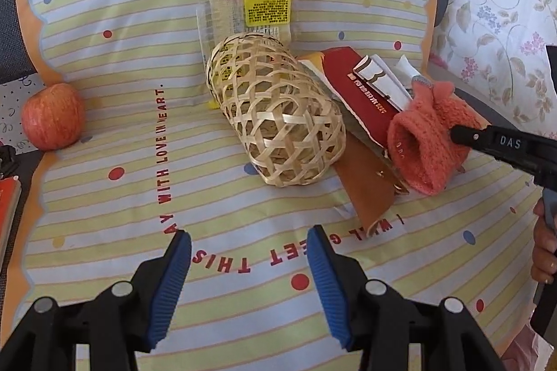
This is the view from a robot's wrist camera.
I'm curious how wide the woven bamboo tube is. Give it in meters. about 0.065 m
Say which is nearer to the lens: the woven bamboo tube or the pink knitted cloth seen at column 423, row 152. the woven bamboo tube
